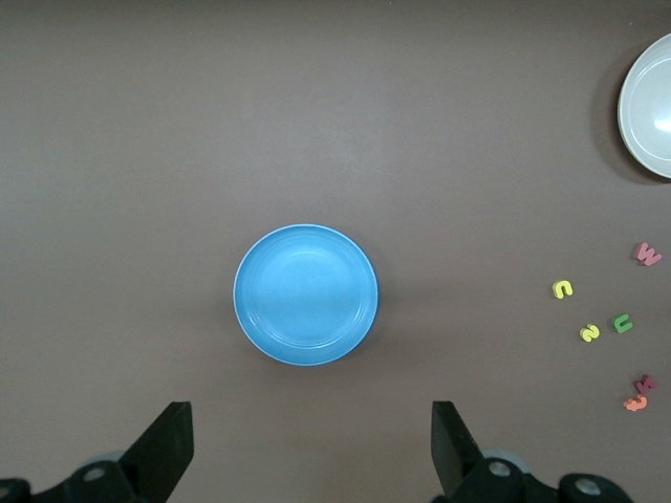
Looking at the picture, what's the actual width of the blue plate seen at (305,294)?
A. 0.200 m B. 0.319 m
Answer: A
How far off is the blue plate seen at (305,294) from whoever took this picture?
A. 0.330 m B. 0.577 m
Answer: B
